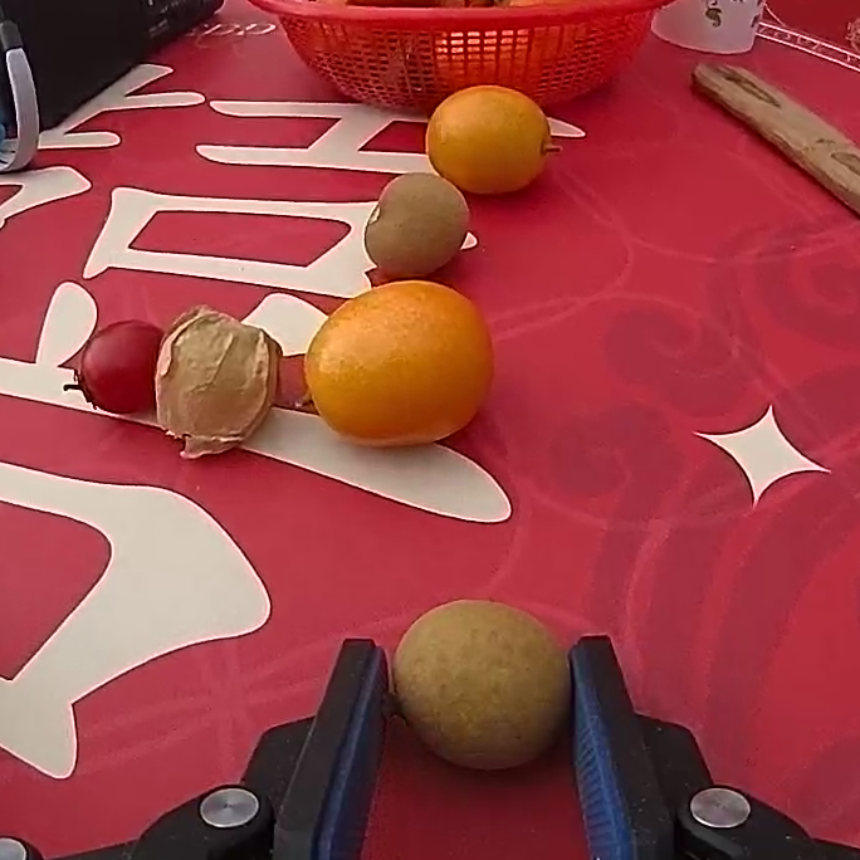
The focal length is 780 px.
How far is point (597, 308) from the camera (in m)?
0.192
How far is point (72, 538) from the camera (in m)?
0.149
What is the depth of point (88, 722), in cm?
12.3
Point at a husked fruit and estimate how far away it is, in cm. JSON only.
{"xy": [219, 382], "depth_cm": 15.0}
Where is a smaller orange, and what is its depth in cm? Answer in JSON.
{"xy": [489, 140], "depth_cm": 20.4}
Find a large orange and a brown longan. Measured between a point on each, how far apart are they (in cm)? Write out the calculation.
Large orange: at (397, 363), depth ≈ 14.3 cm
Brown longan: at (483, 699), depth ≈ 10.4 cm
Gap across the image ≈ 5.4 cm
Depth gap = 14.3 − 10.4 = 3.9 cm
Total distance = √(gap across the image² + depth gap²) = √(5.4² + 3.9²) = 6.7 cm
